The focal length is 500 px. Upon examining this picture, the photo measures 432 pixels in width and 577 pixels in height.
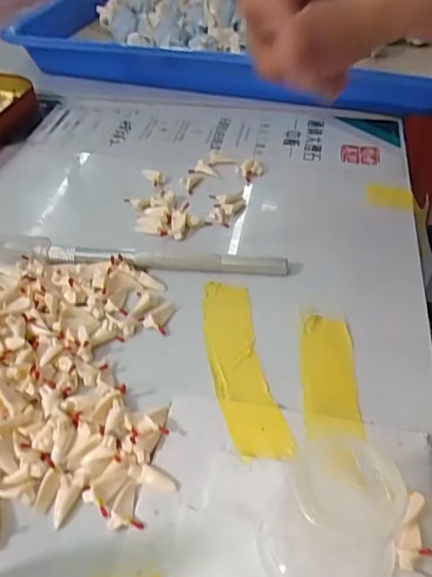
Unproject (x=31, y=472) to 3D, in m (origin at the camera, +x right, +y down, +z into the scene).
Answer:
(-0.059, 0.058, 0.154)

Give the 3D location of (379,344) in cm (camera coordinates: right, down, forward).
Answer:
(6.6, 2.3, 20.1)

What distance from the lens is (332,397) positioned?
0.18 metres

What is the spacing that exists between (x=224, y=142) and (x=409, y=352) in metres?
0.19

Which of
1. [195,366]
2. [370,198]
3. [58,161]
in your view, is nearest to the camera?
[195,366]

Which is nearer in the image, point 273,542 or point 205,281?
point 273,542

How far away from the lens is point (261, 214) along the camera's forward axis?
0.27m

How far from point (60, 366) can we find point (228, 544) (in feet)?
0.31

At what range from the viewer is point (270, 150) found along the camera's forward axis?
0.32 m

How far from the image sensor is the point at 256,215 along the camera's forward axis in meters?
0.27

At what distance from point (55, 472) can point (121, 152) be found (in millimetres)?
220

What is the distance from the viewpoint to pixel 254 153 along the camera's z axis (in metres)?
0.32

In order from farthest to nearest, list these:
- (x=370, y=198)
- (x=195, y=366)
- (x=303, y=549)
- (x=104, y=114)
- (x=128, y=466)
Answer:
(x=104, y=114), (x=370, y=198), (x=195, y=366), (x=128, y=466), (x=303, y=549)

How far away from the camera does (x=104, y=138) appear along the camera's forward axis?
339 millimetres

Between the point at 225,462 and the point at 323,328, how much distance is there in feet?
0.25

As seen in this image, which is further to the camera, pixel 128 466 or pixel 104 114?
pixel 104 114

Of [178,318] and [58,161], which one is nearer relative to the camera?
[178,318]

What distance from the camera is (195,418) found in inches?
6.77

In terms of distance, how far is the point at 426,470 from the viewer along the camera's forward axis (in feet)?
0.50

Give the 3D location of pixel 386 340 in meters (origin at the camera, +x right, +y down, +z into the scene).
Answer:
(0.070, 0.021, 0.203)

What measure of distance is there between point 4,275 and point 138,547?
0.448ft

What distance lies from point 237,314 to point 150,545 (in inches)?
4.09

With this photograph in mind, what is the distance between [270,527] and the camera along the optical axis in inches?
5.36
